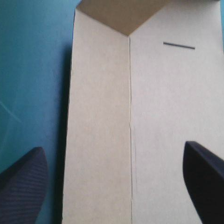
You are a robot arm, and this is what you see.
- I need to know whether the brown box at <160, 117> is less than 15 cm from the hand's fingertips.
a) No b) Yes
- a)
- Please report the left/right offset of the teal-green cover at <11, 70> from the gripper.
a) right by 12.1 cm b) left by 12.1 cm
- b)
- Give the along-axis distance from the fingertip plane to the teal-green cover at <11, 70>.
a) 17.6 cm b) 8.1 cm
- a)
